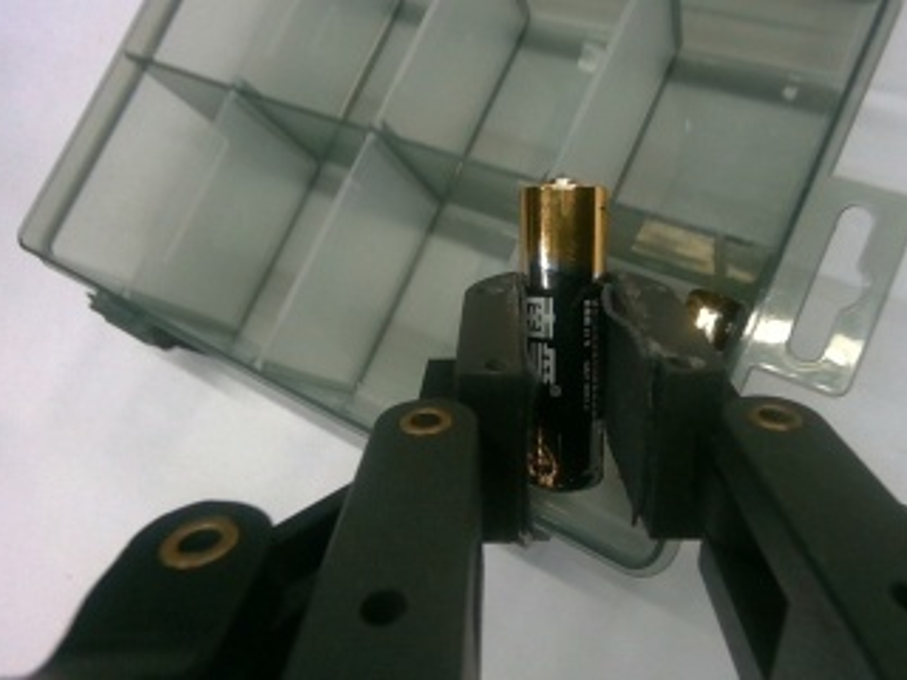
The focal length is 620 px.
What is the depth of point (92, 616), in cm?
4.9
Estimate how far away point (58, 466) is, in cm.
20.8
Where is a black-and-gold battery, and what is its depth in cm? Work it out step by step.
Location: (562, 230)
Opposite edges: (562, 179), (562, 488)
Apparent size = 488 - 179 = 309 px
Real size ~ 4.6 cm
Distance = focal length * real size / apparent size = 620 * 4.6 / 309 = 9.2 cm
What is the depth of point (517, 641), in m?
0.153
